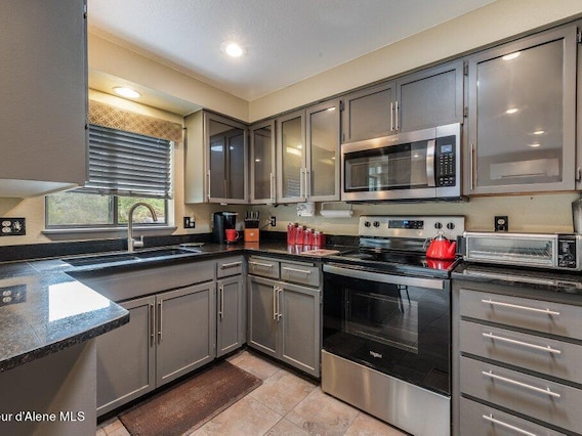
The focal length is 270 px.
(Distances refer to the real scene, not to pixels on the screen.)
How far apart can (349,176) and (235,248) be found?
1.20m

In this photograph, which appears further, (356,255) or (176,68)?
(176,68)

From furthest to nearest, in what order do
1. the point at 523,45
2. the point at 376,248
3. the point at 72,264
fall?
the point at 376,248
the point at 72,264
the point at 523,45

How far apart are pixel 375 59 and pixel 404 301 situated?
180 cm

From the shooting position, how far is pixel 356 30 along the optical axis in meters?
1.88

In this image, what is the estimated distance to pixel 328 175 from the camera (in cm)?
233

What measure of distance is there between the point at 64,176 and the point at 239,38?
157 cm

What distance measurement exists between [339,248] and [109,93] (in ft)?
7.64

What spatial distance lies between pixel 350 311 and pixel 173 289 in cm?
126

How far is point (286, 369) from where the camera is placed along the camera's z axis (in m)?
2.22

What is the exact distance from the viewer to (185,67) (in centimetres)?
235

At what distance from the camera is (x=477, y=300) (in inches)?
52.3

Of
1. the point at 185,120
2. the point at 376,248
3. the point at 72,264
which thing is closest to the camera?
the point at 72,264

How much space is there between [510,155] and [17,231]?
10.3 ft

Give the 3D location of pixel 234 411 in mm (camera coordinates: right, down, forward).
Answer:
(-362, 1251, 1764)

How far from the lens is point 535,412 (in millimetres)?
1184

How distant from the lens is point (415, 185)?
1.81 m

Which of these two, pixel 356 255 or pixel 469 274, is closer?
pixel 469 274

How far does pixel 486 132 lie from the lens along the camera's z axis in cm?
158

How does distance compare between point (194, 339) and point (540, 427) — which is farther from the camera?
point (194, 339)

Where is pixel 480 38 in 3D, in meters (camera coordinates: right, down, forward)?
(1.16, -1.10, 1.61)

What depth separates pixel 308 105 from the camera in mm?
2440

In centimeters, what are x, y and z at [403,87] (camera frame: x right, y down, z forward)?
(80, -93, 189)
